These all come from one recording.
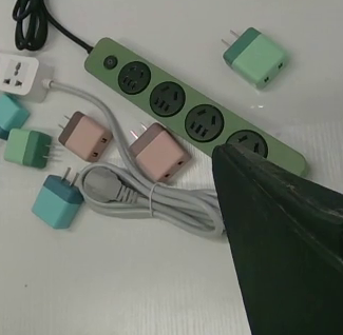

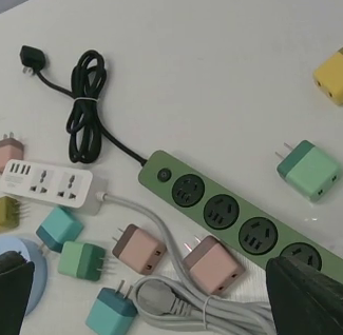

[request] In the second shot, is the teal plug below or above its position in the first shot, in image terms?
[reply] below
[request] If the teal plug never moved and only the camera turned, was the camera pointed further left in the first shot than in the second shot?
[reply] no
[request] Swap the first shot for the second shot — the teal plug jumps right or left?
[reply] right
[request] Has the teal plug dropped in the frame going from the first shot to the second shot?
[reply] yes
